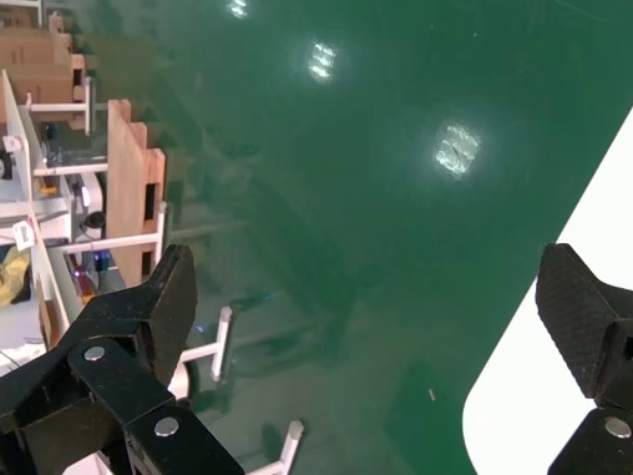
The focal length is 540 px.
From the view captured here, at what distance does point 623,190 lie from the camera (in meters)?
0.272

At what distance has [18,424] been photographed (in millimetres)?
96

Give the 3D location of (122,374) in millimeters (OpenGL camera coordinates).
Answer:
(-35, -25, -101)

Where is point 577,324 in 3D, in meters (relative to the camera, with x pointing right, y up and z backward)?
(0.065, -0.022, -0.132)

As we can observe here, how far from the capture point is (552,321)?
0.482ft

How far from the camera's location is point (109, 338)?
11.4 cm

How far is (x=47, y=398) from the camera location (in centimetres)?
10.3

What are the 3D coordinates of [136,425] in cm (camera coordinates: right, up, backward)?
(-2.9, -3.0, -8.8)

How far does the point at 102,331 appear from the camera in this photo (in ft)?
0.385

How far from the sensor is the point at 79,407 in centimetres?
10.2

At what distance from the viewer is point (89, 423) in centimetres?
10.6

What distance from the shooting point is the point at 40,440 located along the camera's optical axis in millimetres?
100
